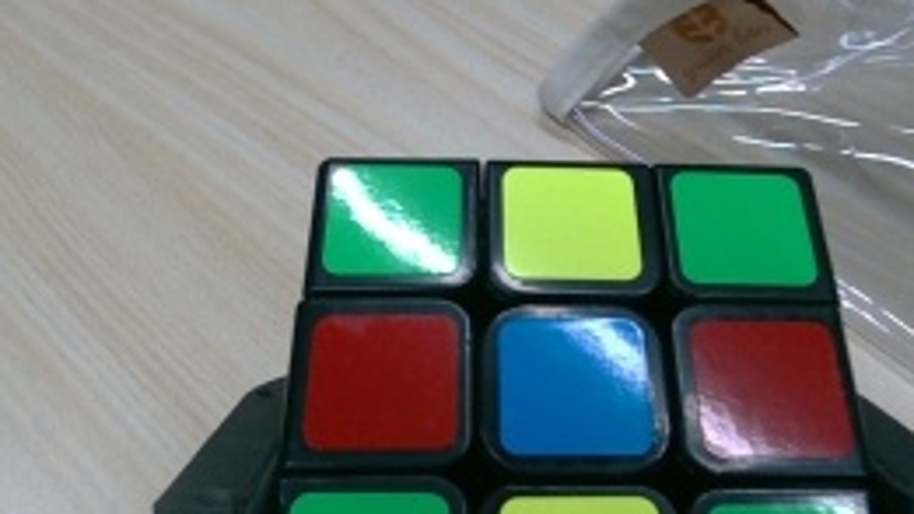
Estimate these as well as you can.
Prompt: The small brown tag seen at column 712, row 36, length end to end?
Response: about 1.1 inches

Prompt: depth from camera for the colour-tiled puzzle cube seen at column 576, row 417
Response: about 2.5 inches

